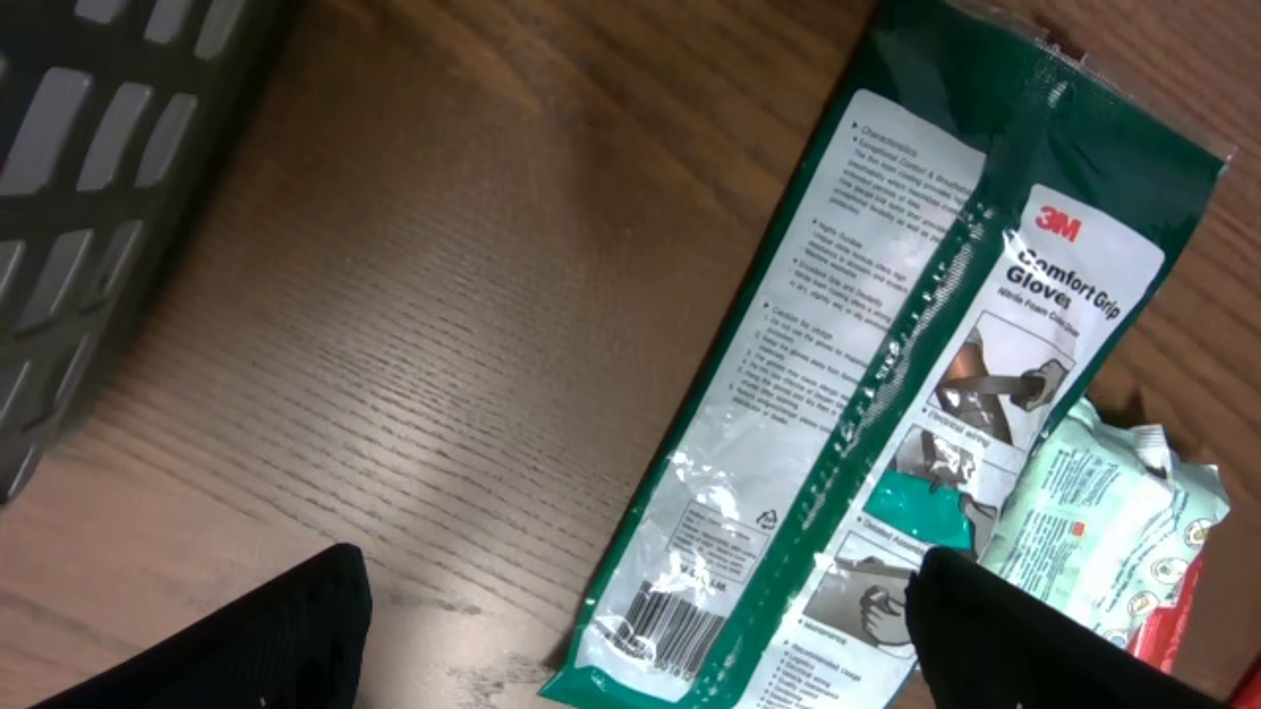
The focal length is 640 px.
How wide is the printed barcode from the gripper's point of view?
around 35 mm

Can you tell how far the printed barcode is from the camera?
around 251 mm

